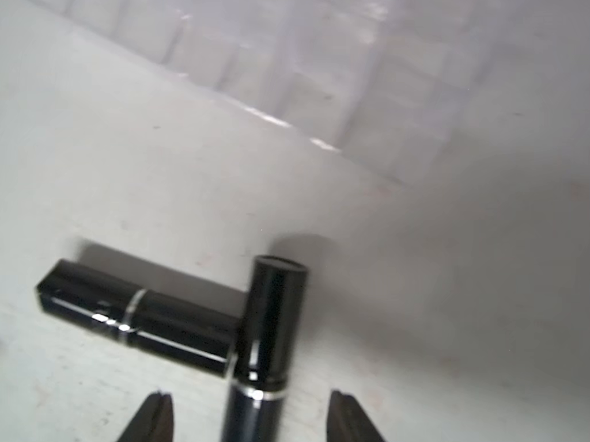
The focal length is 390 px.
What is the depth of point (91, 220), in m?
0.16
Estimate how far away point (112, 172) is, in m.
0.16
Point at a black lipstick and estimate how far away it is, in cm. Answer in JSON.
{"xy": [271, 313], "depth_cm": 13.0}
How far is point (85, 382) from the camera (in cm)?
16.2
